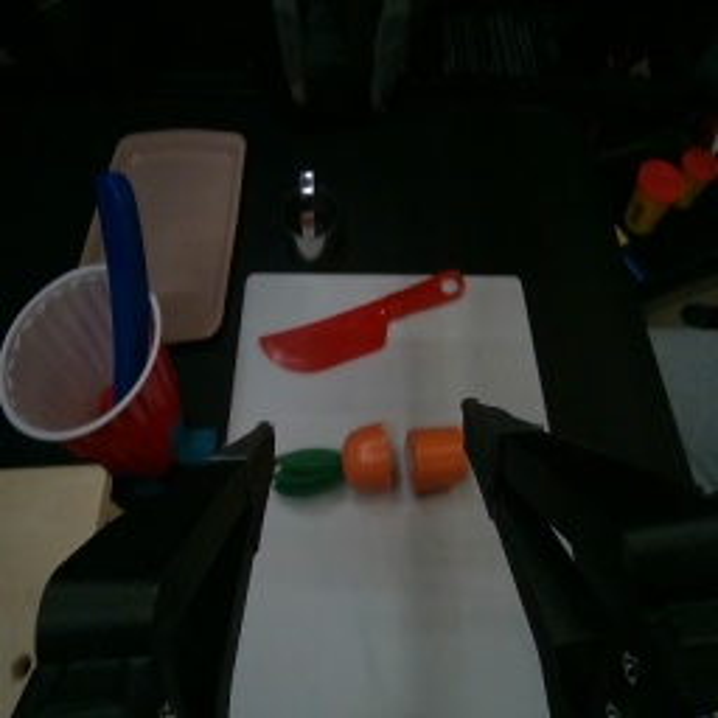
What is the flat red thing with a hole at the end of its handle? A toy knife
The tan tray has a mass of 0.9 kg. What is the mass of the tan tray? The tan tray has a mass of 0.9 kg.
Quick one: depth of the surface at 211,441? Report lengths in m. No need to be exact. 0.34
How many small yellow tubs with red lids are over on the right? There are two small yellow tubs with red lids.
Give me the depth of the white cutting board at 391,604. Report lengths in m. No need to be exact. 0.30
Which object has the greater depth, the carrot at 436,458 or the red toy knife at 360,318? red toy knife
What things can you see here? I can see a toy knife, pieces of a toy carrot, a white board, a cup with a blue-handled item in it, a tan tray and some small tubs.
